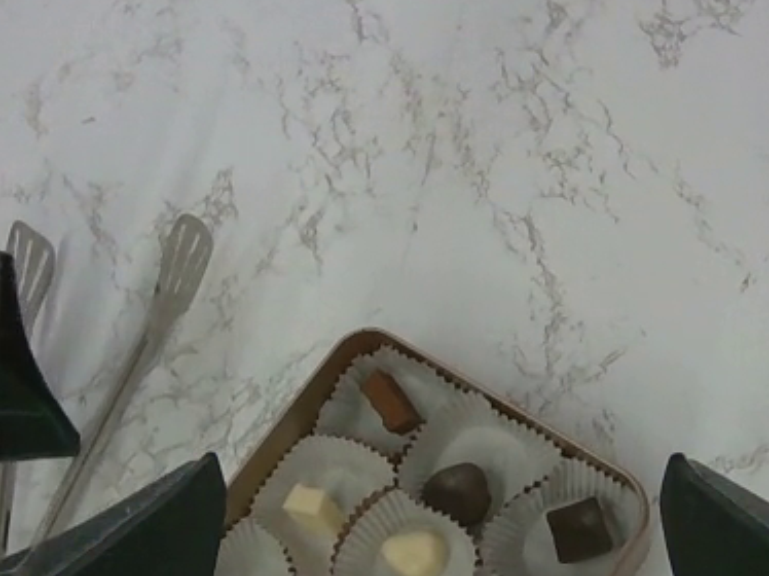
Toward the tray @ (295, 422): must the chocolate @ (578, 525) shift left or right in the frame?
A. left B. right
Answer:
A.
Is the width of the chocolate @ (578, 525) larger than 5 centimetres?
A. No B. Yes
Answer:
A.
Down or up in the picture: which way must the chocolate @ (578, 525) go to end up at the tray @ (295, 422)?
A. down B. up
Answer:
B.
